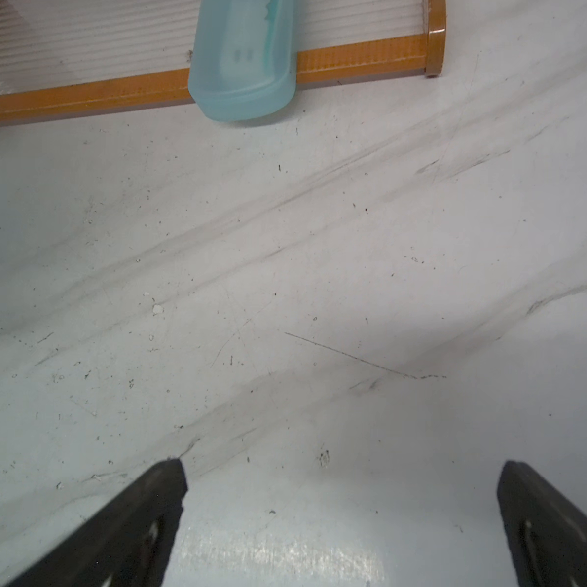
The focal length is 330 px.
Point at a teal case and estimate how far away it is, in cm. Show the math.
Position in the image: (240, 84)
Edges: (192, 58), (296, 58)
Apparent span = 296 − 192 = 104 px
Physical span ≈ 7.6 cm
Distance = focal length × physical span / apparent span = 330 × 7.6 / 104 = 24.1 cm
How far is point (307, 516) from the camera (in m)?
0.177
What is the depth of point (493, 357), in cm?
18.3
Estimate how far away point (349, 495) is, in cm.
17.7
